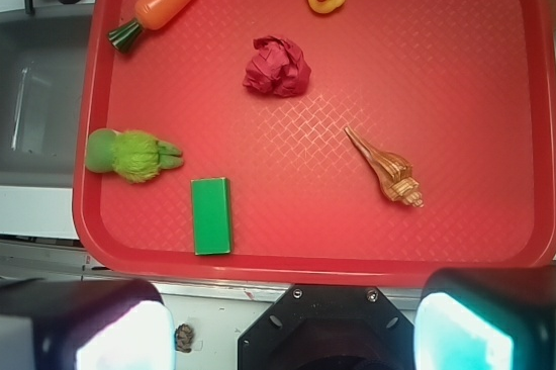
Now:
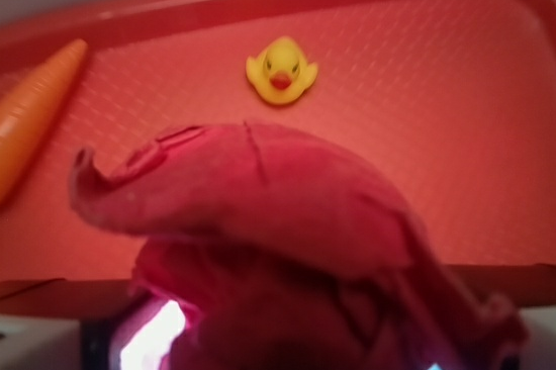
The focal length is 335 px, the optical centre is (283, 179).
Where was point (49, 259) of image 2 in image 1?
[175, 65]
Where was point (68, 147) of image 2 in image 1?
[199, 11]
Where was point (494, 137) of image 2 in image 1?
[452, 67]
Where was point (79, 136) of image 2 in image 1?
[206, 7]
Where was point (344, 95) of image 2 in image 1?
[360, 18]
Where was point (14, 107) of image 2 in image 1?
out of view
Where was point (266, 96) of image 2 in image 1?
[312, 6]
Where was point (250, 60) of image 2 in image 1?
out of view
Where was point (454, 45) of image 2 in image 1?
[444, 5]
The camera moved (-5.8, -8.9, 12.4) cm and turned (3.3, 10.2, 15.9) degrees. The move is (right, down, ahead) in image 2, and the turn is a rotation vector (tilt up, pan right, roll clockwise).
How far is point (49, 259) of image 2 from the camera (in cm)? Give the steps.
In image 1: (175, 65)
Lens distortion: too large to triangulate
Depth ~ 15.6 cm
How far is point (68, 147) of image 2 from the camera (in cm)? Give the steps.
In image 1: (199, 11)
Lens distortion: too large to triangulate
Depth ~ 16.5 cm
